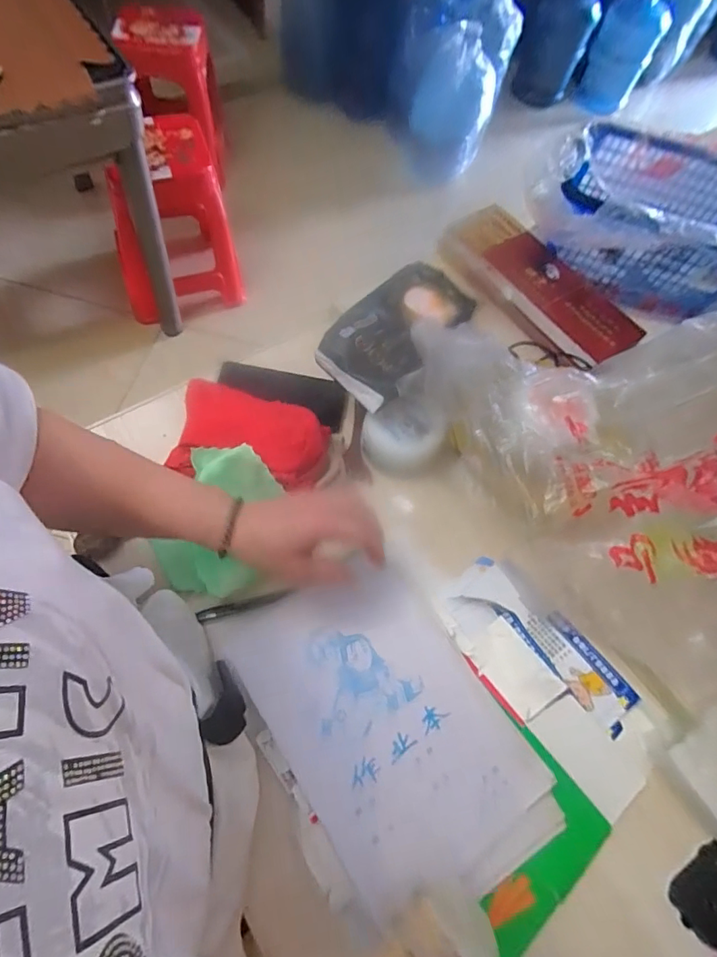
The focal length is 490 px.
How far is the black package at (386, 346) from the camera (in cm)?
55.3
